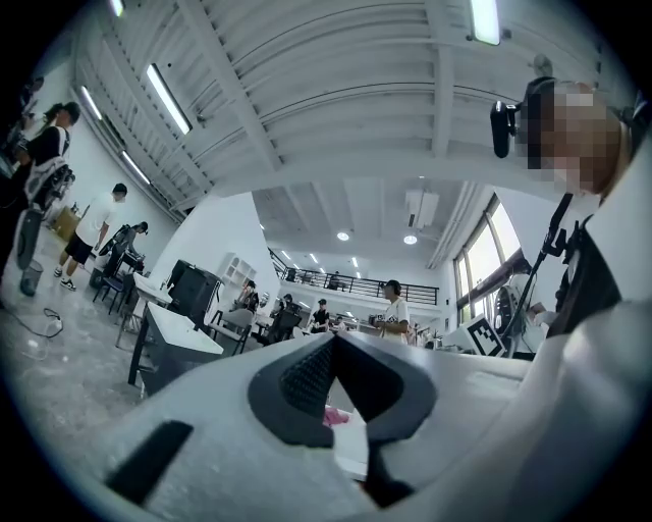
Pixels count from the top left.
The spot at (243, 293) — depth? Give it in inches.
roughly 131.5 in
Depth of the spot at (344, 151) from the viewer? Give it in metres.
roughly 1.569 m
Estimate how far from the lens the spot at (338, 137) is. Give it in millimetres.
roughly 1440 mm
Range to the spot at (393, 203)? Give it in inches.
roughly 201.6 in
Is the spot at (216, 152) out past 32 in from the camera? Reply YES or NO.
YES
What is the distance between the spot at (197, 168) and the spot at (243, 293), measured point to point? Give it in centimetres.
roughly 285.9 cm
